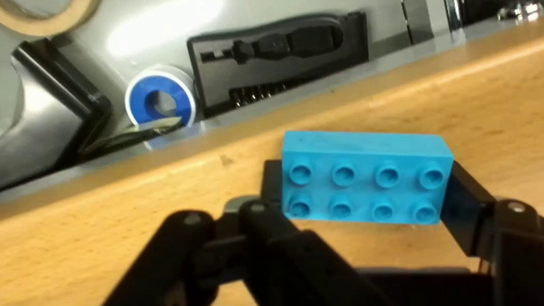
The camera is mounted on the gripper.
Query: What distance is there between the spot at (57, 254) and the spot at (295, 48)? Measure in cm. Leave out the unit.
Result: 19.2
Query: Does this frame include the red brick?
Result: no
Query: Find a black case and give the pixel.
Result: (280, 69)
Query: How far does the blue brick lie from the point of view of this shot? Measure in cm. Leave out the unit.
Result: 15.1
